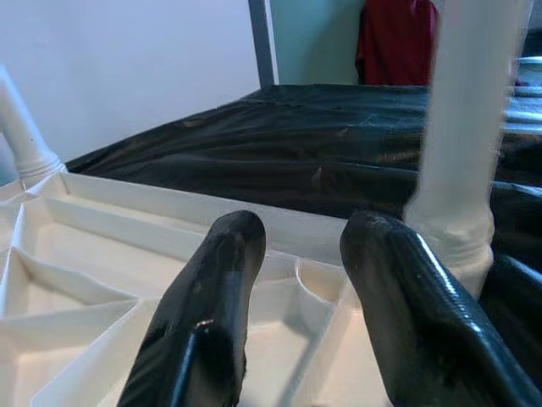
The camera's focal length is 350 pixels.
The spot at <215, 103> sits 0.788m from the camera.
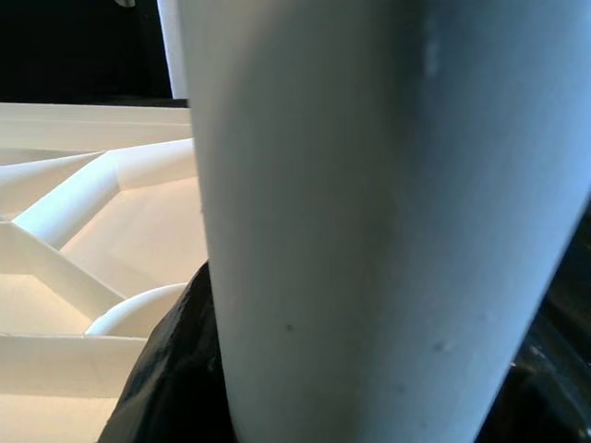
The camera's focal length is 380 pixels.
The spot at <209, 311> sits 0.067m from the camera.
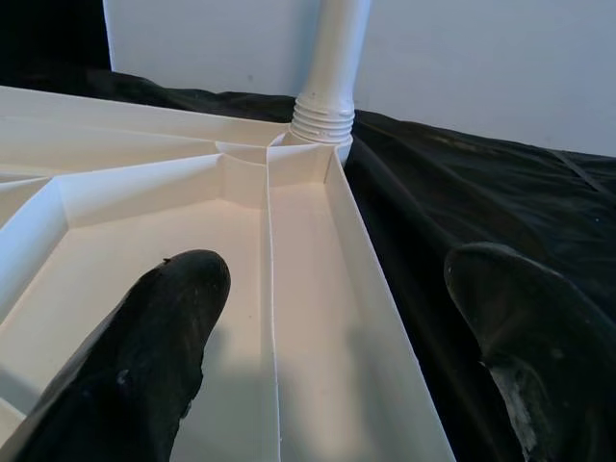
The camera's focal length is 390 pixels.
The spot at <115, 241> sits 0.208m from the camera.
